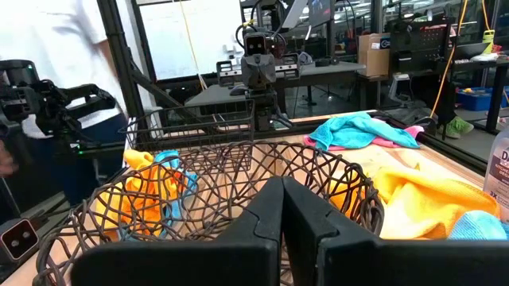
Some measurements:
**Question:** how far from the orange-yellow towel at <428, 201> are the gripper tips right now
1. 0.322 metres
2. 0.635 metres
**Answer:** 1

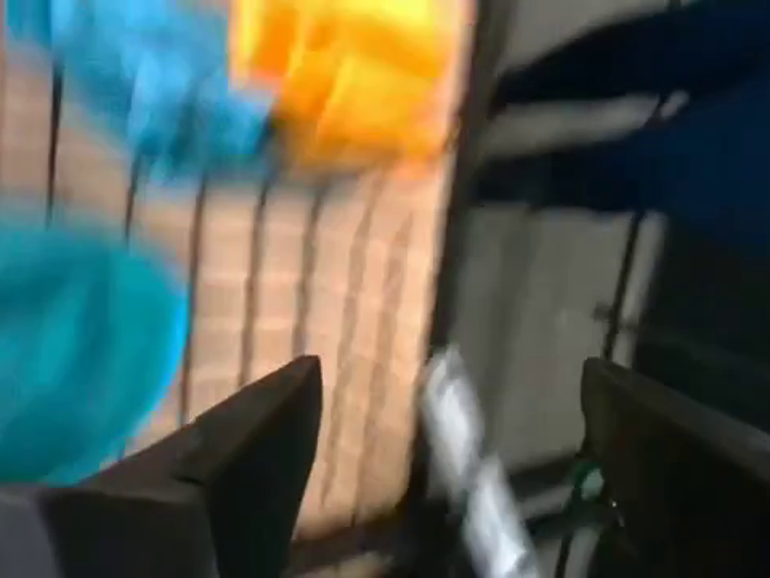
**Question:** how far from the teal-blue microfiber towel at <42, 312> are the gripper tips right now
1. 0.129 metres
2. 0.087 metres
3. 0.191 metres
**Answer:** 3

